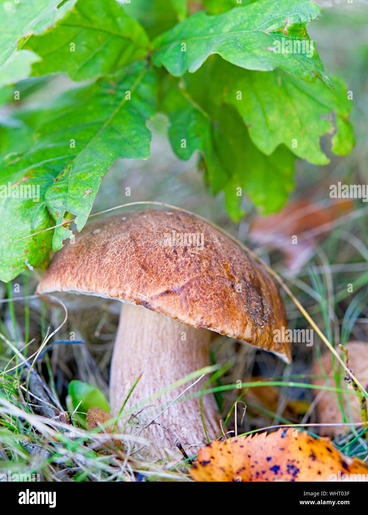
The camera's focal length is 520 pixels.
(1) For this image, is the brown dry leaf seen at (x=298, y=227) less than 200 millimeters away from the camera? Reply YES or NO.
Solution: NO
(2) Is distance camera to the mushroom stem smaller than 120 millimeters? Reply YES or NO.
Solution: NO
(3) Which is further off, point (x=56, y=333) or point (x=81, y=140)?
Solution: point (x=56, y=333)
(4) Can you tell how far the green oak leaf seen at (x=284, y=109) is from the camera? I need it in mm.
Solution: 245
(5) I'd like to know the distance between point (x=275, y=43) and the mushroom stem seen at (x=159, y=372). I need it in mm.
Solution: 142
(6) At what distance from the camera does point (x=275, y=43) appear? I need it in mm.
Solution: 193
